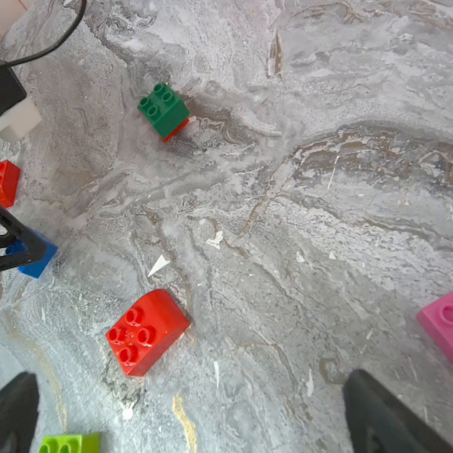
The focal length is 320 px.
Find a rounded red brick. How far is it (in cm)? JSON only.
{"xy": [147, 331], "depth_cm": 21.1}
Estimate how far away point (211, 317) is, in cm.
22.3
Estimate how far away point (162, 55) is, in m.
0.375
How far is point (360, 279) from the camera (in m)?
0.197
